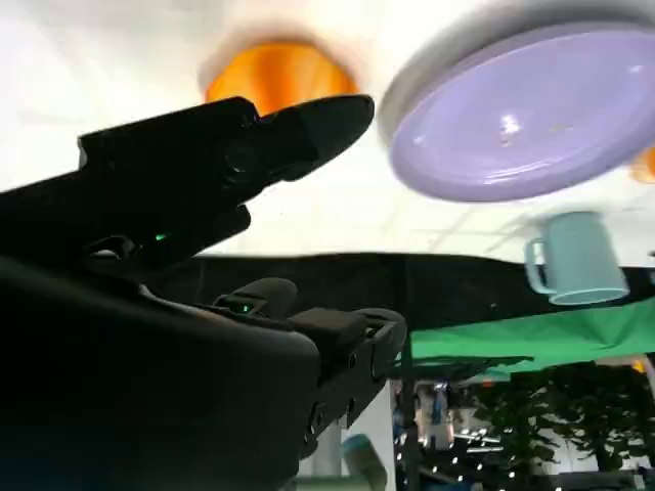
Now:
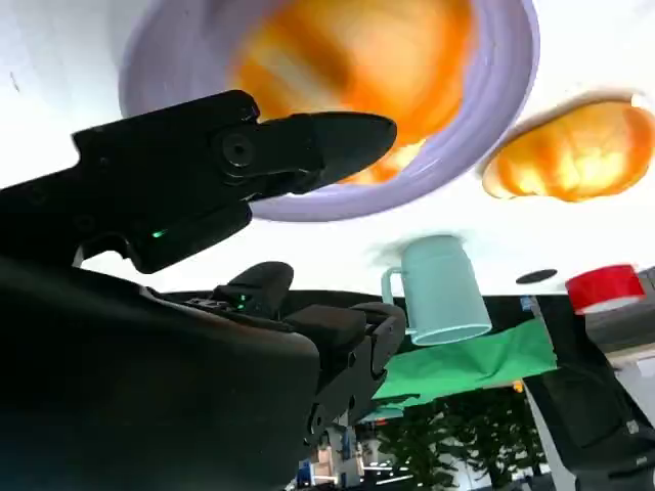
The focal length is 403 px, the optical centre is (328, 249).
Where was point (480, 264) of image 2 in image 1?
[615, 237]
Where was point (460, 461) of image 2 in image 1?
[562, 438]
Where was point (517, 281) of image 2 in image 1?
[648, 254]
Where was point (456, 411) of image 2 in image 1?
[561, 388]
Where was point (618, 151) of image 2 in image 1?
out of view
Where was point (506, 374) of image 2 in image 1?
[628, 347]
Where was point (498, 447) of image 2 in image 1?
[608, 430]
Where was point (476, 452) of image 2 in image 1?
[581, 432]
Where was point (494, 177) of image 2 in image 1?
[642, 166]
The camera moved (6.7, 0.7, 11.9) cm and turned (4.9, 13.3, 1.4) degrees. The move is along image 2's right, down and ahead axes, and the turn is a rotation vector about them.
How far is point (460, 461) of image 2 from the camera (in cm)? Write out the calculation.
Match in image 1: (562, 438)
Lens distortion: small
With the camera's turn undone = (562, 438) rotated by (-4.9, -13.3, -1.4) degrees = (461, 456)
Disparity in y = 456 - 461 = -5 px, too small to triangulate
Depth: about 403.4 cm
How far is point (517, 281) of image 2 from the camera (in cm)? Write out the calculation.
Match in image 1: (648, 254)
Lens distortion: small
With the camera's turn undone = (648, 254) rotated by (-4.9, -13.3, -1.4) degrees = (518, 280)
Disparity in x = 518 - 517 = 1 px, too small to triangulate
Depth: about 58.3 cm
